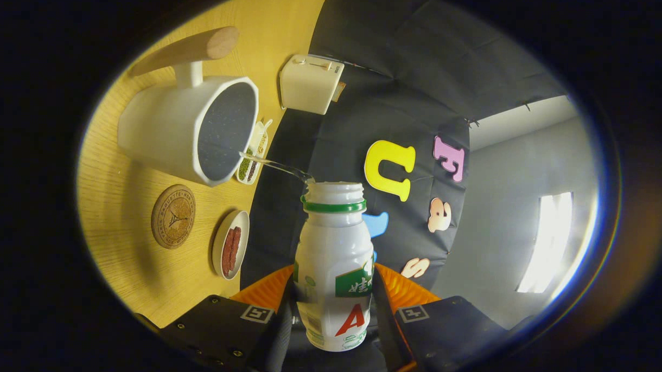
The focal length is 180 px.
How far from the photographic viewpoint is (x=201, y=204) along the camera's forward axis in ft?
0.846

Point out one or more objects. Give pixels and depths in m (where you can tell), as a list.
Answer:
- wooden table (127, 254)
- white cup (165, 129)
- white plastic bottle (333, 264): 0.090 m
- thin clear stream (279, 165)
- white toaster (310, 83): 0.505 m
- round cork coaster (173, 216)

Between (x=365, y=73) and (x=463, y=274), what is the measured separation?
2158mm

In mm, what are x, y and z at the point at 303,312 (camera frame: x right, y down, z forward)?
(-23, 109, 101)

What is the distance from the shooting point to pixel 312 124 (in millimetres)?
880

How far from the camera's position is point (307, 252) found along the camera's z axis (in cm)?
9.7

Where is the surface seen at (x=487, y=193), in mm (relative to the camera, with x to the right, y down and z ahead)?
(1725, 66, 1399)

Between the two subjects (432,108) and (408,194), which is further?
(432,108)

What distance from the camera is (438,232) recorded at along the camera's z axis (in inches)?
39.53

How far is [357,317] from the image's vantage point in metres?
0.090

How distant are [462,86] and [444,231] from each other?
1.338m

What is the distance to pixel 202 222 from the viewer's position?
26.8 centimetres

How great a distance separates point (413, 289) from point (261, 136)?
51.9cm

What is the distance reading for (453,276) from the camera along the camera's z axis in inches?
44.42

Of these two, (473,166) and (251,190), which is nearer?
(251,190)

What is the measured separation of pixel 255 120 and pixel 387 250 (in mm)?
961

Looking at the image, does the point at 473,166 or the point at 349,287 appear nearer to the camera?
the point at 349,287

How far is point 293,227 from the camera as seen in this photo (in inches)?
30.97
